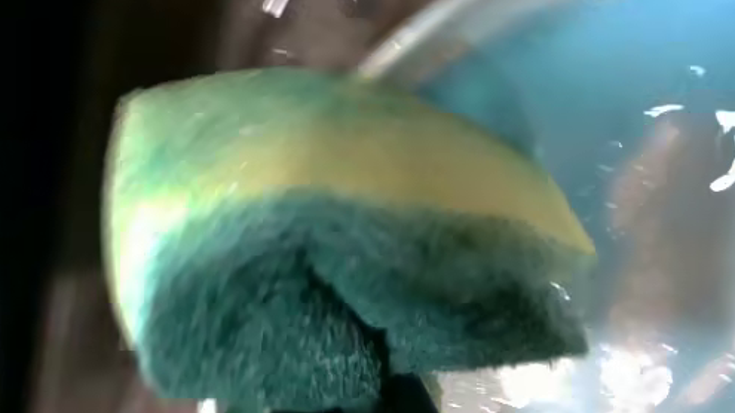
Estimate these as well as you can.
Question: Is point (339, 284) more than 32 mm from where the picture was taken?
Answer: Yep

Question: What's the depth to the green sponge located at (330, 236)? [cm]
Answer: 6.6

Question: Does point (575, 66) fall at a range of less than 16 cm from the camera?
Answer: Yep

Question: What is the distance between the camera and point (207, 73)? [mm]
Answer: 81

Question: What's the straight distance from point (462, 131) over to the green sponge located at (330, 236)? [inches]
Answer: 1.1

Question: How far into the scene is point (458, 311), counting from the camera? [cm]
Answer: 7.3

